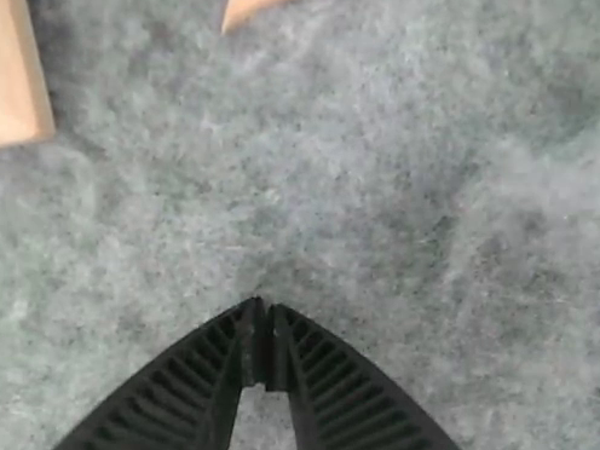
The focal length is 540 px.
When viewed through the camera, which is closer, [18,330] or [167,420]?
[167,420]

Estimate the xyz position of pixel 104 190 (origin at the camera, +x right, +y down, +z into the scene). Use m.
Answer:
(-0.042, -0.007, 0.118)

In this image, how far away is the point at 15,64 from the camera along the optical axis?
0.105 m

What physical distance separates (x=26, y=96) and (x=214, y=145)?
0.037 metres

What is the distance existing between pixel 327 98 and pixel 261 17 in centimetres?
2.2

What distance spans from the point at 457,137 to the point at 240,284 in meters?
0.059

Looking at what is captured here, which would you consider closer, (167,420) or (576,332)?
(167,420)

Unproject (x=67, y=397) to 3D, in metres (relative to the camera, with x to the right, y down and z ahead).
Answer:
(-0.052, 0.039, 0.123)

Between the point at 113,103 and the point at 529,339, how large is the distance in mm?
108

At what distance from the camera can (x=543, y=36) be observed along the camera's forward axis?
0.120 m

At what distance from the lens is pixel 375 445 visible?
0.086 meters

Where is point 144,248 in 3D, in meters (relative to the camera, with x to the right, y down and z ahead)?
(-0.034, 0.005, 0.120)

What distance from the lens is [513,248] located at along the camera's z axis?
0.413 ft

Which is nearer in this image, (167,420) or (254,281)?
(167,420)

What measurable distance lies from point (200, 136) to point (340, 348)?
0.054m

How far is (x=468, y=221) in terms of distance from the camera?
4.90 inches

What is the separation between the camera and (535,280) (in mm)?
127

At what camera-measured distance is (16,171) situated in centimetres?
11.6

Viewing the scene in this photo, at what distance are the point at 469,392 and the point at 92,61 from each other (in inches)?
4.44

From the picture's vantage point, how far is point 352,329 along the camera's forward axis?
0.413 ft

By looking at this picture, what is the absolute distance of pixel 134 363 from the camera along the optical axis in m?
0.124
